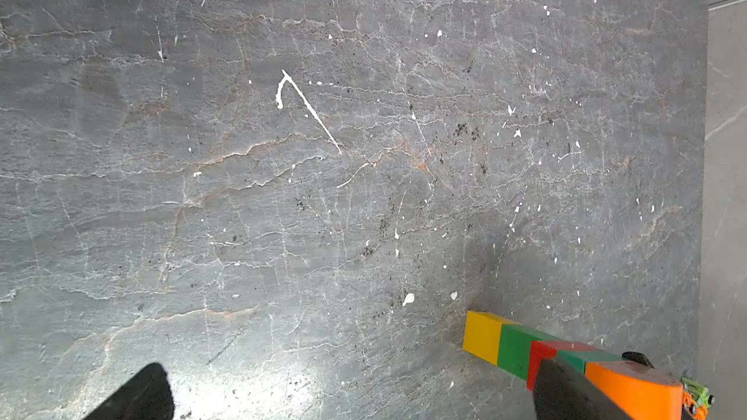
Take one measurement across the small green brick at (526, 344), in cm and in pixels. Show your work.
Real span ≈ 3.7 cm
Edge pixels: (516, 376), (532, 328)
Apparent span = √((532 − 516)² + (376 − 328)²) = 51 px
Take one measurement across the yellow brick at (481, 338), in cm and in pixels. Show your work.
Real span ≈ 3.9 cm
Edge pixels: (474, 354), (493, 314)
Apparent span = √((493 − 474)² + (354 − 314)²) = 44 px
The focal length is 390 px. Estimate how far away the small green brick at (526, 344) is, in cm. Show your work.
Depth = focal length × real span / apparent span = 390 × 3.7 / 51 = 28.3 cm
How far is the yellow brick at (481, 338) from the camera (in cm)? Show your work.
Depth = focal length × real span / apparent span = 390 × 3.9 / 44 = 34.6 cm
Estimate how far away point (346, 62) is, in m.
0.29
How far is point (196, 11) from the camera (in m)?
0.24
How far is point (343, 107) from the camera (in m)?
0.29
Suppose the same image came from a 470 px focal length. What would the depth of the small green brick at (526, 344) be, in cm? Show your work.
Depth = focal length × real span / apparent span = 470 × 3.7 / 51 = 34.1 cm
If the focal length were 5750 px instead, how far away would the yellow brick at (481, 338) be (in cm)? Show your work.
Depth = focal length × real span / apparent span = 5750 × 3.9 / 44 = 509.7 cm
